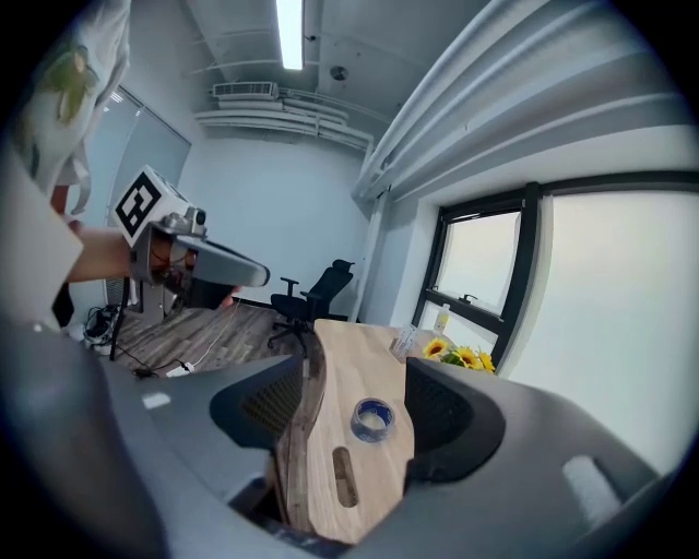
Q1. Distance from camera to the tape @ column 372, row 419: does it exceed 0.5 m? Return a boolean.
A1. false

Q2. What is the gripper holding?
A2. The gripper isn't holding anything; its jaws are open.

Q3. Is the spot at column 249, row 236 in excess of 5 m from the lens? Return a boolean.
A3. false

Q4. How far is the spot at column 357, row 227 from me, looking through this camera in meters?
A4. ~2.51 m

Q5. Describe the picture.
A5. A fisheye view shows an open gripper above a light wooden table with a roll of tape and sunflowers, in a room with a black office chair, large windows, and another hand-held gripper at the left.

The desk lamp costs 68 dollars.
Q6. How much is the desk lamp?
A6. The desk lamp costs 68 dollars.

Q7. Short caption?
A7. Gripper over a wooden table

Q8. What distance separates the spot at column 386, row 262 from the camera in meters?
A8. ~1.99 m

